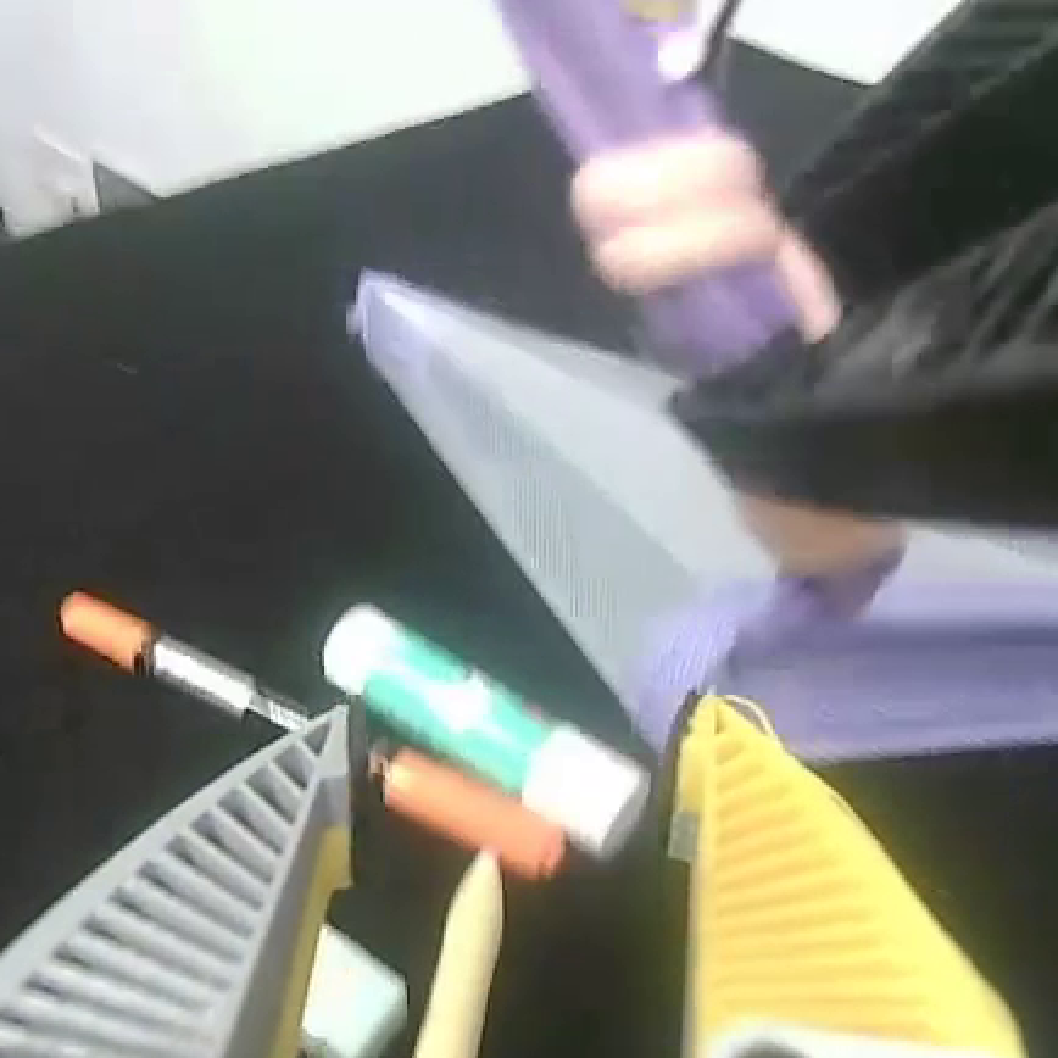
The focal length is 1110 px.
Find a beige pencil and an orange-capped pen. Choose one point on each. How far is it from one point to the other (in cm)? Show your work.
Beige pencil: at (447, 1017), depth ≈ 21.2 cm
Orange-capped pen: at (188, 674), depth ≈ 28.0 cm
Gap across the image ≈ 8.9 cm
Depth gap = 28.0 - 21.2 = 6.8 cm
Straight-line distance = √(gap across the image² + depth gap²) = √(8.9² + 6.8²) = 11.2 cm
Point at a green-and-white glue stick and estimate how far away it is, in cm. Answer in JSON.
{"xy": [476, 725], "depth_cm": 25.7}
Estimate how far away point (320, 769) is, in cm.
11.6
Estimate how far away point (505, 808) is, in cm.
24.5
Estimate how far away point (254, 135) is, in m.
1.104
